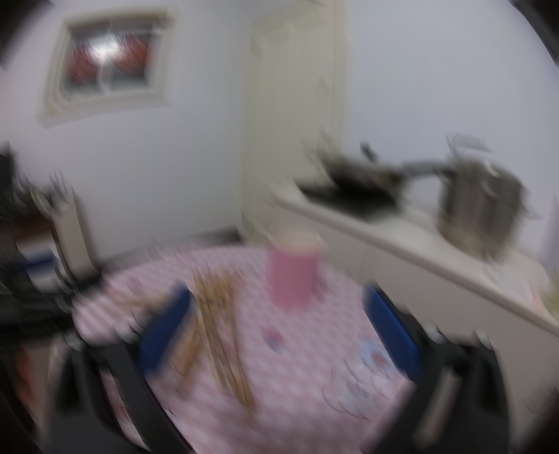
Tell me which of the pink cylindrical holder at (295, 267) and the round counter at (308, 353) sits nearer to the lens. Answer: The round counter
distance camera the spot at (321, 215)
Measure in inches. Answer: 23.5 in
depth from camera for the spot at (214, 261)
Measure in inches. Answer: 17.8 in
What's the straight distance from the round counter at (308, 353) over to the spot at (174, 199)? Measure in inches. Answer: 62.5 in
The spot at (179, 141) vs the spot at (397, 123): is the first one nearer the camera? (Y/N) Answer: N
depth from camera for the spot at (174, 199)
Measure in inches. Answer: 60.5 in
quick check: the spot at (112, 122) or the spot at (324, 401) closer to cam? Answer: The spot at (324, 401)
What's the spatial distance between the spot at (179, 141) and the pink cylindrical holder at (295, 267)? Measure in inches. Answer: 59.4 in
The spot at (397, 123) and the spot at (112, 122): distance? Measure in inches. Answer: 66.9 in
